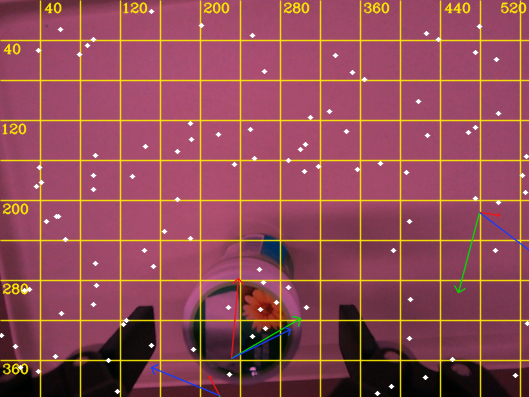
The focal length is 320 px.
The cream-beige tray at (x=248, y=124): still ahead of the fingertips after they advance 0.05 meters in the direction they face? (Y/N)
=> Y
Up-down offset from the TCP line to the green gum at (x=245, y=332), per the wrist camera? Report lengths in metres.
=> down: 0.006 meters
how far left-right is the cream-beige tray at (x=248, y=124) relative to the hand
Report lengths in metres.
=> left: 0.004 meters
